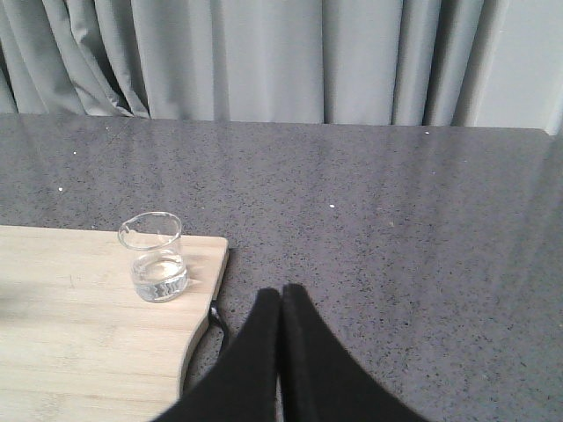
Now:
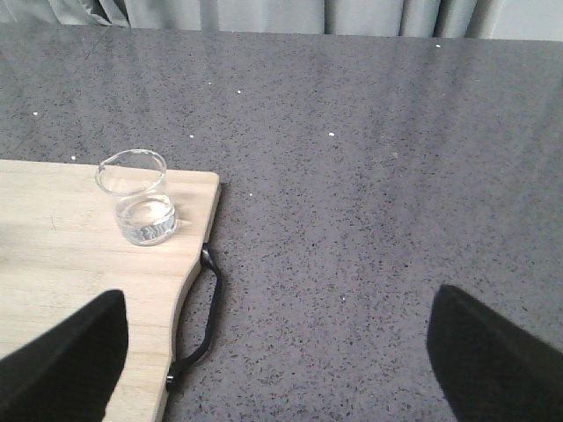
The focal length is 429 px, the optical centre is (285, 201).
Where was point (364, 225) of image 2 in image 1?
[365, 286]
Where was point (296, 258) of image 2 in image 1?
hidden
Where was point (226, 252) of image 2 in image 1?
[233, 310]
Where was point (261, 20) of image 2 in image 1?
[268, 112]
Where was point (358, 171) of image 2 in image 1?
[357, 238]
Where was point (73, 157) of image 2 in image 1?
[93, 226]
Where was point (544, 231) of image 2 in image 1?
[536, 292]
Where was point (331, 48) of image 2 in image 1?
[330, 135]
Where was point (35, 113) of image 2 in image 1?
[60, 189]
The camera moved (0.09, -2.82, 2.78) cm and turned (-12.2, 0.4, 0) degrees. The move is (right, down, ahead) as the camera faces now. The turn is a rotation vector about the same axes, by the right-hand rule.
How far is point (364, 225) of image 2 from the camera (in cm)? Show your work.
Same point in image 1: (365, 286)
Lens distortion: small
Without the rotation = (365, 286) rotated by (12.2, -0.4, 0) degrees = (360, 194)
Parallax in y = 194 - 225 = -31 px
Pixels from centre = 194 - 201 = -7 px
Depth = (focal length * move down - pixels from centre * move ahead) / parallax = (429 * (-2.82) - (-7) * 2.78) / (-31) = (-1209.78 - (-19.46)) / (-31) = -1190.32 / (-31) = 38.4 cm
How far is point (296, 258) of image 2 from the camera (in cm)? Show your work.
Same point in image 1: hidden, so can't triangulate
Depth by eye: about 35.1 cm
